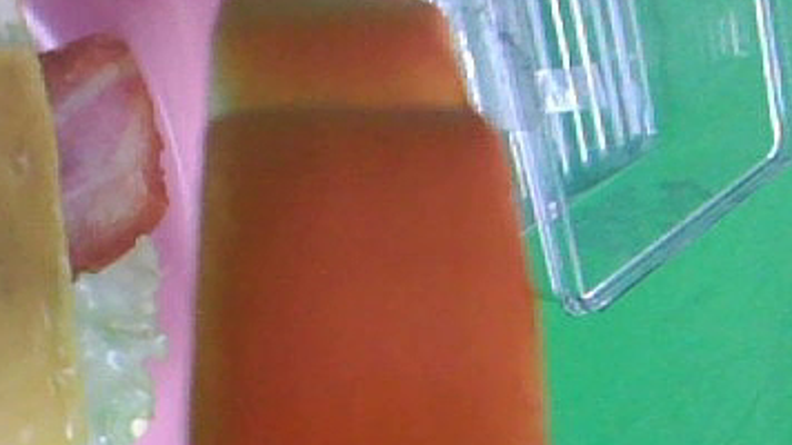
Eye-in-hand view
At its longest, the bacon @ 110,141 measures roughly 4 centimeters.
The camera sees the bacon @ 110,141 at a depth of 21 centimeters.
